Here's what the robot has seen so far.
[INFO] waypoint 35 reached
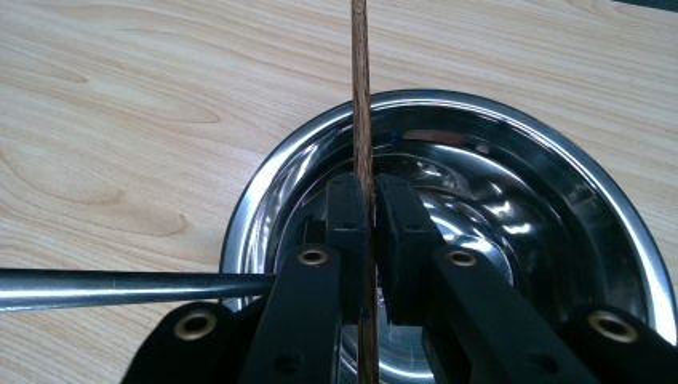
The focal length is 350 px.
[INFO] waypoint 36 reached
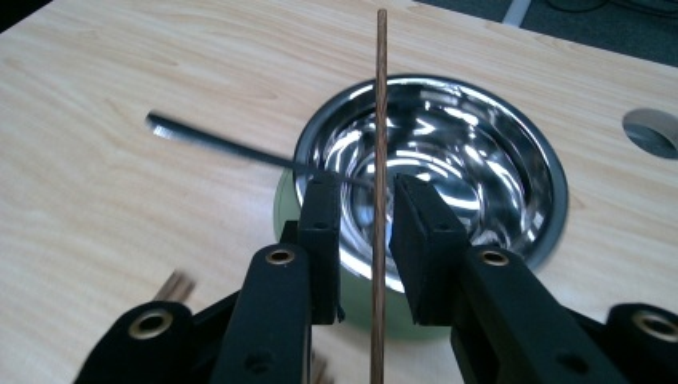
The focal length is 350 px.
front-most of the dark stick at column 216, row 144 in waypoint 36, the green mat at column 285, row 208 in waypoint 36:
The dark stick
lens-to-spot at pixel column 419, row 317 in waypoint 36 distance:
7.8 cm
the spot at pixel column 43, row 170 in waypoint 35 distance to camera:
19.4 cm
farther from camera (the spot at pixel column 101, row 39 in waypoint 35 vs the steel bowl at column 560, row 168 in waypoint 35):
The spot at pixel column 101, row 39 in waypoint 35
